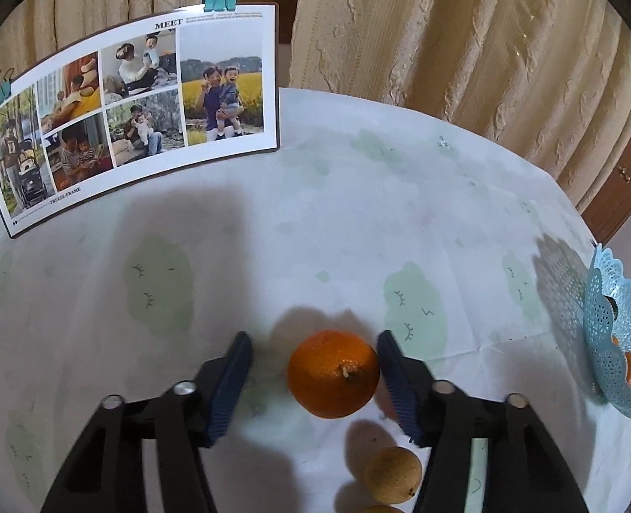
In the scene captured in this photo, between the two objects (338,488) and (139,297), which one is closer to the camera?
(338,488)

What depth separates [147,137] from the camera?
165 millimetres

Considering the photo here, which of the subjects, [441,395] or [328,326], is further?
[328,326]

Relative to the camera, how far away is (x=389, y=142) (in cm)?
27.1

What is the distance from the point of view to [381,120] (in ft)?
0.940

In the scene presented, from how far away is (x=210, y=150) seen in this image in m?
0.199

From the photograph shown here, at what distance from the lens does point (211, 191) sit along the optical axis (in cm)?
18.3

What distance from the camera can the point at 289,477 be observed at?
0.281ft

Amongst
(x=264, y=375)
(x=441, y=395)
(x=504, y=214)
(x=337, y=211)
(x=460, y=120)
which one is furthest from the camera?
(x=460, y=120)

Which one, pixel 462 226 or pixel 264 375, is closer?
pixel 264 375

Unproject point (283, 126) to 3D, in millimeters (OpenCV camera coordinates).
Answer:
(-33, -137, 254)

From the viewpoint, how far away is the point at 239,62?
16.6 centimetres

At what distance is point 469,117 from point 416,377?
68.3 centimetres

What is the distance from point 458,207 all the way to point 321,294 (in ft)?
0.548

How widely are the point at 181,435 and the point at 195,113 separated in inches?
8.43

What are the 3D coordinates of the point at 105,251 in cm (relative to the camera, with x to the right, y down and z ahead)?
(-14.2, -0.5, 13.8)

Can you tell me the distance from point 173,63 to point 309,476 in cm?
27.5

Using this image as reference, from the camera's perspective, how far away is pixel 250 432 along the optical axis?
9.6cm

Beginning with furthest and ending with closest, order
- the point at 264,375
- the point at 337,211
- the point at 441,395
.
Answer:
the point at 337,211, the point at 264,375, the point at 441,395

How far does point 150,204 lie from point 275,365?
14.7cm

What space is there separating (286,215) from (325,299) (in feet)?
0.219

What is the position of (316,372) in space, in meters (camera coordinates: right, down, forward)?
(0.000, 0.043, 0.092)

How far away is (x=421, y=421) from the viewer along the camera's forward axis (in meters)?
0.063
